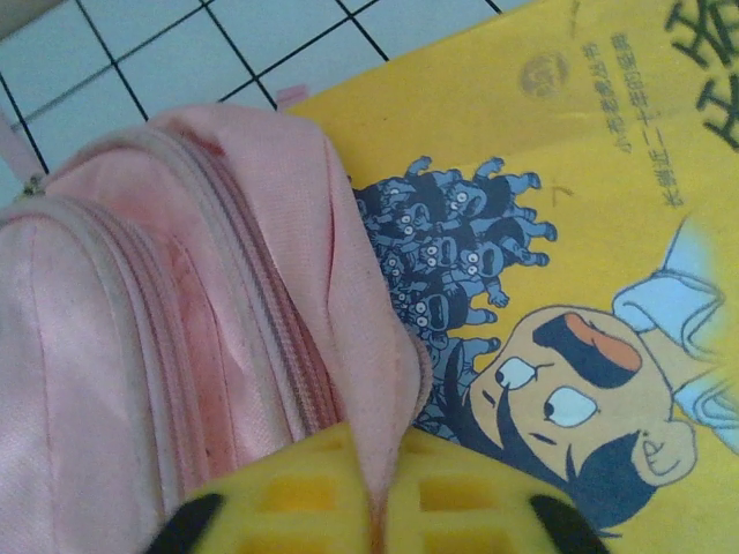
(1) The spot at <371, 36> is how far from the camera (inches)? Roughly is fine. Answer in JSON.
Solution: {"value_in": 15}
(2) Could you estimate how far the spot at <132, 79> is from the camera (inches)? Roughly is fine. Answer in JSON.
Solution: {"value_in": 16}
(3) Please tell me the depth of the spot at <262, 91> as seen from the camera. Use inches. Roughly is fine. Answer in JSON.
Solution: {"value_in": 15}
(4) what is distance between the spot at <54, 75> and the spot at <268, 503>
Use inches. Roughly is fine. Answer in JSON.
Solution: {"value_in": 20}
